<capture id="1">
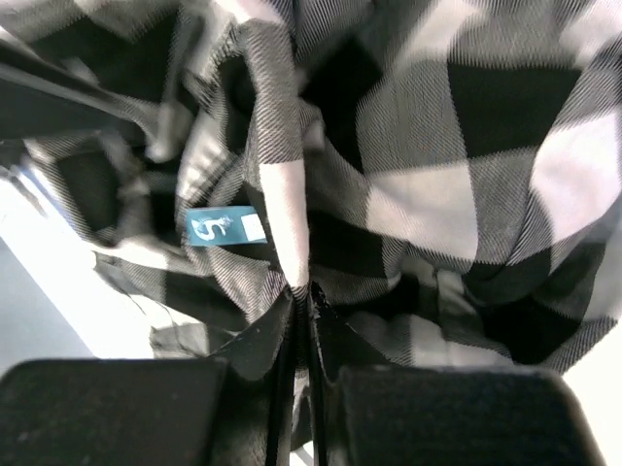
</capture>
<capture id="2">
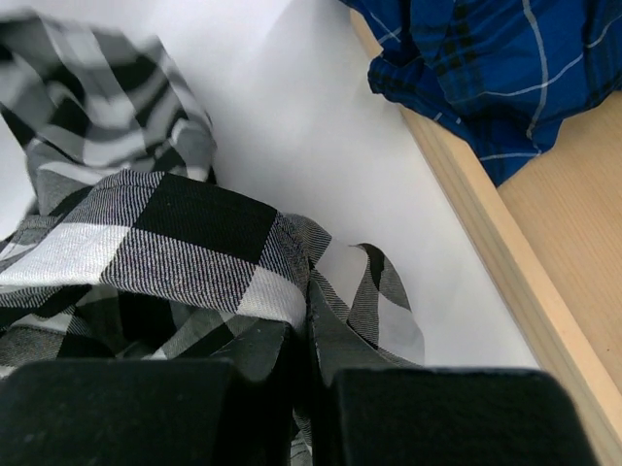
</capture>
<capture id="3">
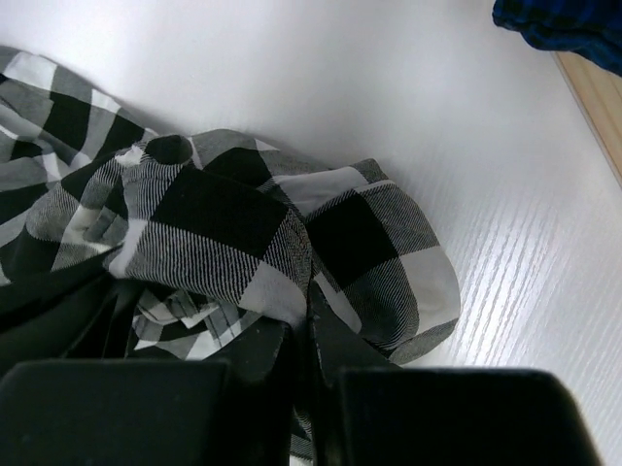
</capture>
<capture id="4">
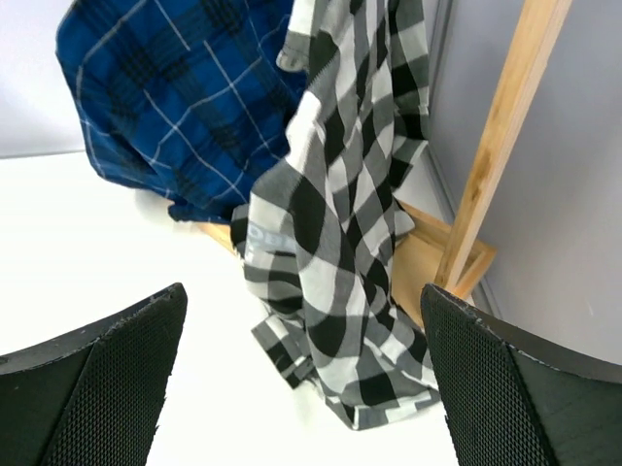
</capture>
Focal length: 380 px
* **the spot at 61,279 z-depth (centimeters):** 64.0
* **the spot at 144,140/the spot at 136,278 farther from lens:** spot at 136,278
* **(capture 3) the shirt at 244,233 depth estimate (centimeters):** 11.7
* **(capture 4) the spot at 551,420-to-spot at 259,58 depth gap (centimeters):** 45.8
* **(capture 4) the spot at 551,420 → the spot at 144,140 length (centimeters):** 51.2
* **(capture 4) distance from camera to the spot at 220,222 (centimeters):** 62.3
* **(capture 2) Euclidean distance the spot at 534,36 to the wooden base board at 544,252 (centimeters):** 17.5
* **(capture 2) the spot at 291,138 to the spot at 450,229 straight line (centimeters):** 18.0
